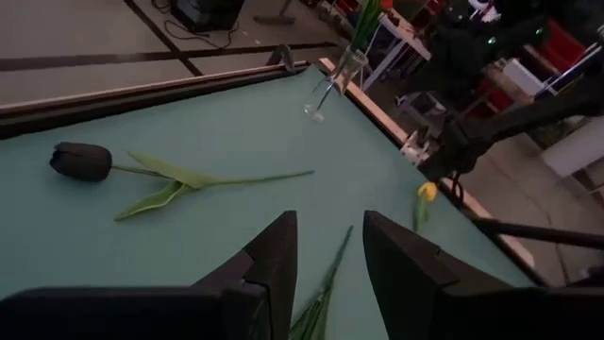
1. If this shot were printed on clear film and looked at from the back, would the dark tulip seen at [80, 161] appear on the left or right of the thin green stem seen at [259, 179]?
[A] left
[B] right
[B]
2. If you listed the objects in the order a Hebrew reader scans a line, which comes last, the thin green stem seen at [259, 179] or the dark tulip seen at [80, 161]?
[A] the dark tulip
[B] the thin green stem
[A]
3. If the true camera distance of the dark tulip seen at [80, 161] were mistakenly recorded as the distance of the thin green stem seen at [259, 179], would the recorded value for the thin green stem seen at [259, 179] be too high or too low?
[A] too high
[B] too low
[B]
4. If you ran a tape measure from the lens to each object, which of the dark tulip seen at [80, 161] or the thin green stem seen at [259, 179] would give the larger reading?
[A] the thin green stem
[B] the dark tulip
[A]
